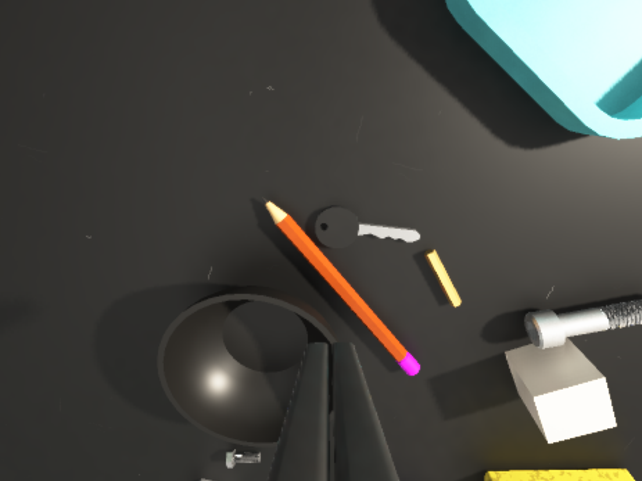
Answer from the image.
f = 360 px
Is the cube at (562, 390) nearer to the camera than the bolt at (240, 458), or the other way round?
cube

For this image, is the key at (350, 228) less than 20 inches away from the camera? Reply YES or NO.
YES.

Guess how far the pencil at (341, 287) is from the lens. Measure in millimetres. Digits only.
185

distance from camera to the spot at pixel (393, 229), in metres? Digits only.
0.177

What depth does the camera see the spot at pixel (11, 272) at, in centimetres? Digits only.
20.3

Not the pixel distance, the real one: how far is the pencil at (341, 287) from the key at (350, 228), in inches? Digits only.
1.3

